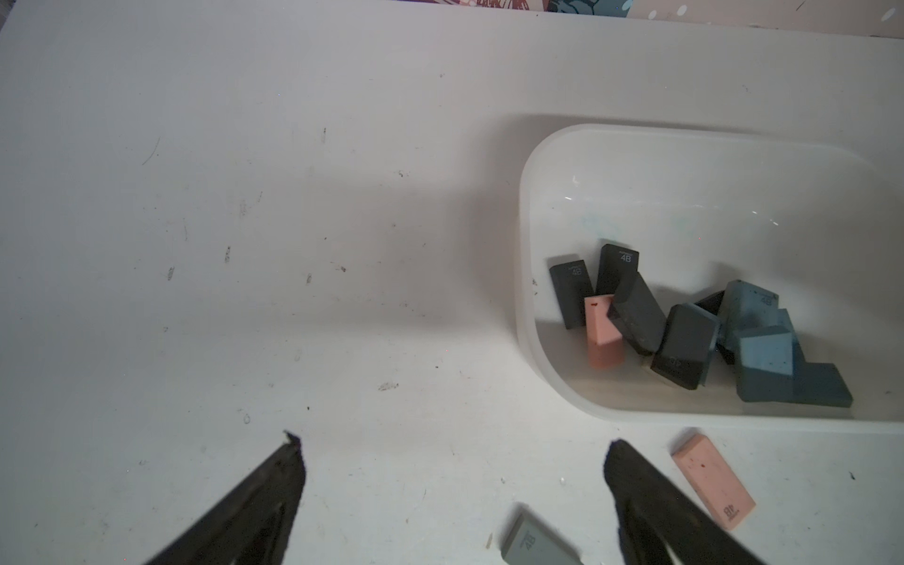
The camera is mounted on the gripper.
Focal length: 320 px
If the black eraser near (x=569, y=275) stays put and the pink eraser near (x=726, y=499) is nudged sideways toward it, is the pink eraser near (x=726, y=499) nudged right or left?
Left
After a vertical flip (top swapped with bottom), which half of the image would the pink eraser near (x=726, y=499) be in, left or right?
Right
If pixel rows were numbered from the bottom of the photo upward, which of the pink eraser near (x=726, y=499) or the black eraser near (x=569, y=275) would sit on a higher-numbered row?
The black eraser
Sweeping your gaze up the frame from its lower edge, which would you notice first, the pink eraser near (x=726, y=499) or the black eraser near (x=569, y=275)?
The pink eraser
